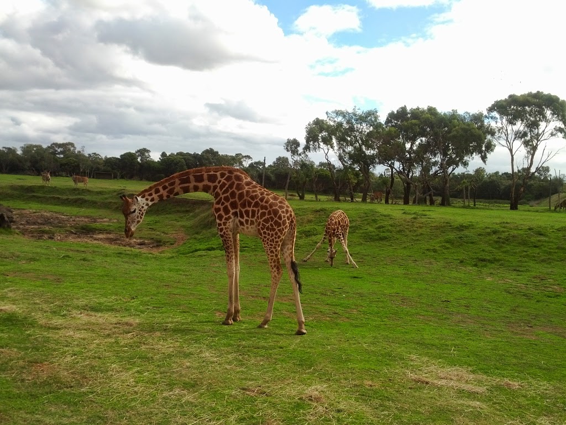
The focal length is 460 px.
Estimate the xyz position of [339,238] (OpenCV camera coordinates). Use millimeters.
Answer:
(2211, 1035, 18281)

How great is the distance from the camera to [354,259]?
1903 centimetres

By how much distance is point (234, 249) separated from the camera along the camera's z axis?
28.7 ft

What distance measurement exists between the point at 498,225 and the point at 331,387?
1937 centimetres

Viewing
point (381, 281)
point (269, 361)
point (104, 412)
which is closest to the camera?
point (104, 412)

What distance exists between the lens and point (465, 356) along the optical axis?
7.21m

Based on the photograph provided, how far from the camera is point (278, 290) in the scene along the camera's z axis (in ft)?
40.4

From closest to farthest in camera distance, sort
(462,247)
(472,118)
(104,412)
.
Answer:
(104,412), (462,247), (472,118)

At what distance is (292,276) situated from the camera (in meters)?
8.17

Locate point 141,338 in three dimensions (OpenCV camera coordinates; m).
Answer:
(-2.06, 1.83, 6.76)

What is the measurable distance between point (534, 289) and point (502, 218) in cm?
1343

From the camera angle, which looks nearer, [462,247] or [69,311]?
[69,311]

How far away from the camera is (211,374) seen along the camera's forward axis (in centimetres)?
554

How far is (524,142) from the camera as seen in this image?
4691 cm

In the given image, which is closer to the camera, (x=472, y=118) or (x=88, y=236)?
(x=88, y=236)

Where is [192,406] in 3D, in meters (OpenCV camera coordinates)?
(-0.91, 1.96, 4.69)

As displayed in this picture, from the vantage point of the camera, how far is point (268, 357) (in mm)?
6375

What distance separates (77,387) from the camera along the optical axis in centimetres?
493

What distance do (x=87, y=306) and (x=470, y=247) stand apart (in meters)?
16.1

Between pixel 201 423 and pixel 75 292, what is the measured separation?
622 cm

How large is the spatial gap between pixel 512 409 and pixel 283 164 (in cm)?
5766

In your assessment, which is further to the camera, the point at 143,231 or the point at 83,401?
the point at 143,231

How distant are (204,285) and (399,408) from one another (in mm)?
7938
